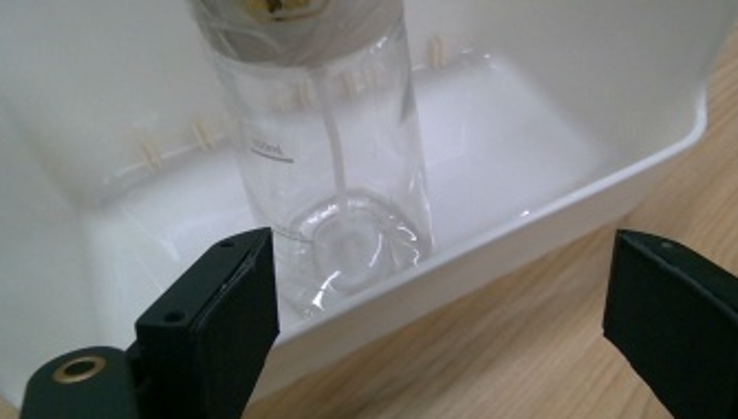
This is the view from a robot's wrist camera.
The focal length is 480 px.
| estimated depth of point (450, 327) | 17 cm. |
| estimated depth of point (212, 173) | 22 cm. |
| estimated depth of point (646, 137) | 19 cm. |
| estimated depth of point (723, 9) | 15 cm. |
